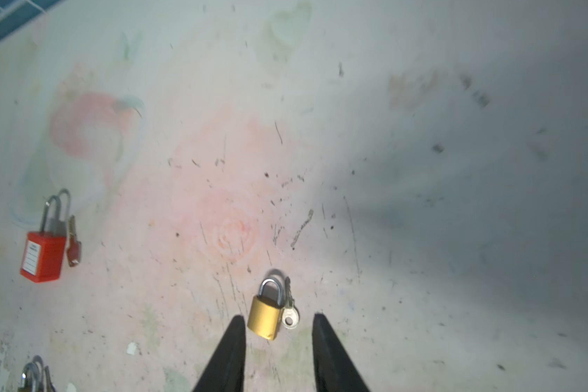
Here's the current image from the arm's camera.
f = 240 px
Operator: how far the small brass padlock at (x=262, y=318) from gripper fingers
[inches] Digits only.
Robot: 2.6
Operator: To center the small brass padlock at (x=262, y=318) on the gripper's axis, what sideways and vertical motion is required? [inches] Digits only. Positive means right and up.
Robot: [-0.3, -2.0]
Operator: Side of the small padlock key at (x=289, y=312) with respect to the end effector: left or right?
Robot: right
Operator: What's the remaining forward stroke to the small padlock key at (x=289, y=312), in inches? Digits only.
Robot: 1.8
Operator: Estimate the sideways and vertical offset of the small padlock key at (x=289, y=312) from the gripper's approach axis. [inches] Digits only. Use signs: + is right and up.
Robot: [0.4, -2.0]
